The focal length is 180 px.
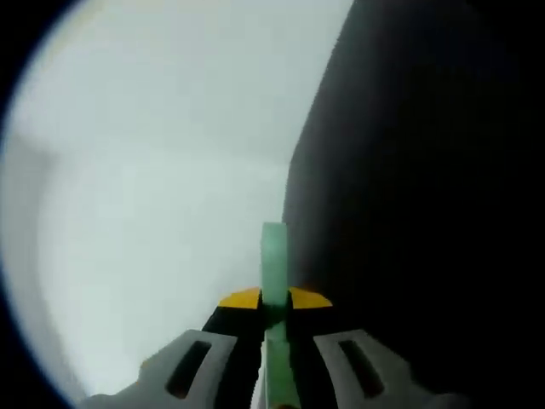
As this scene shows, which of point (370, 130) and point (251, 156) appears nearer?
point (370, 130)

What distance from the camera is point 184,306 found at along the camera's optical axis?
430 mm

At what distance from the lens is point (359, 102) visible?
0.106 meters

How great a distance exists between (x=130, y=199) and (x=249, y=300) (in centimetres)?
61.1

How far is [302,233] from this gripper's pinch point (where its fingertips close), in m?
0.132

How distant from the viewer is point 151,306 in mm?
411

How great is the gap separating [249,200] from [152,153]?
0.369 meters

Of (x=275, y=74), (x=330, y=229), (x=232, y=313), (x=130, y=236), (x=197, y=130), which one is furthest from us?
(x=130, y=236)

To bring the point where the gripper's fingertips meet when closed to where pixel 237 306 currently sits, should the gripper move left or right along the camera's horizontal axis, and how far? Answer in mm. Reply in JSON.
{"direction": "left", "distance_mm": 29}

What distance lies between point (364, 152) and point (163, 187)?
561 millimetres

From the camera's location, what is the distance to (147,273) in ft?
1.420

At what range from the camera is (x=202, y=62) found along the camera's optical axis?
17.9 centimetres

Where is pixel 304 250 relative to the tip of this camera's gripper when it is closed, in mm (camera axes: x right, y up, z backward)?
(30, -3, -104)

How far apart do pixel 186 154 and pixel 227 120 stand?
237 millimetres

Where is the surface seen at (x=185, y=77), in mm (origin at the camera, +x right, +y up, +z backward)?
(-140, 204, -205)

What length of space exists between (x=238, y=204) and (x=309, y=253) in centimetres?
33.8

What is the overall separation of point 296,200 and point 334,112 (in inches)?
7.70

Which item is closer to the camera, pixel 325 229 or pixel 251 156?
pixel 325 229

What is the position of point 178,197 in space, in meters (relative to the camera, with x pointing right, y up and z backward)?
(-0.287, 0.029, -0.491)

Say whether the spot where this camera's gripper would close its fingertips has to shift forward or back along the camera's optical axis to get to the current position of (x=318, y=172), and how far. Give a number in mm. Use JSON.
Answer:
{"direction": "forward", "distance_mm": 81}

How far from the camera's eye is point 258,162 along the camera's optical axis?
520 millimetres

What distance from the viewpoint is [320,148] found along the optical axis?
8.11 inches

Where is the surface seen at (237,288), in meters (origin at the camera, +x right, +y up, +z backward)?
(-0.102, -0.230, -0.462)

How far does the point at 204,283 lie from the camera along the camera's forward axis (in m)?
0.453

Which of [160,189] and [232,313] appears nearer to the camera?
[232,313]

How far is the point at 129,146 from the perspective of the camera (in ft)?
1.380

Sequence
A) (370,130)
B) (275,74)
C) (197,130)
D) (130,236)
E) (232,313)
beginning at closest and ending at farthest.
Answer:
(232,313) < (370,130) < (275,74) < (197,130) < (130,236)
